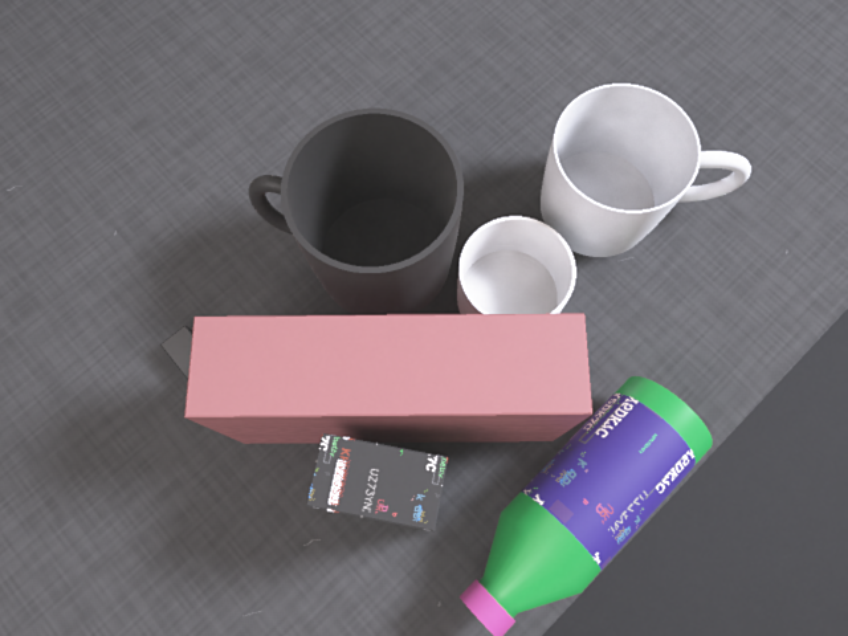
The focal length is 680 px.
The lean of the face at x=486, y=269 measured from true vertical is 90 deg.
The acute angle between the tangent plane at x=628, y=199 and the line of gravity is 90 deg.
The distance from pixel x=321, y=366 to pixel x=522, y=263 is 184 mm.
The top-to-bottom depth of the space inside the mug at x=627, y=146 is 71 mm.
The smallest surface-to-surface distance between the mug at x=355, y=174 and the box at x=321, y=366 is 26 mm.
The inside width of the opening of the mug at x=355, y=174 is 92 mm.
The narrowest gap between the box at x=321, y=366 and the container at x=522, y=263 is 11 mm.
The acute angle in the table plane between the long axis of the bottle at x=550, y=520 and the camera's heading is 47 deg.
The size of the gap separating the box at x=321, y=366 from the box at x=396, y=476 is 7 mm.
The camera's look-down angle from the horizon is 73 deg.
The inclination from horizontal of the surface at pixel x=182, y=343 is 0 deg.
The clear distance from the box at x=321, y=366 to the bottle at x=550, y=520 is 5 mm.
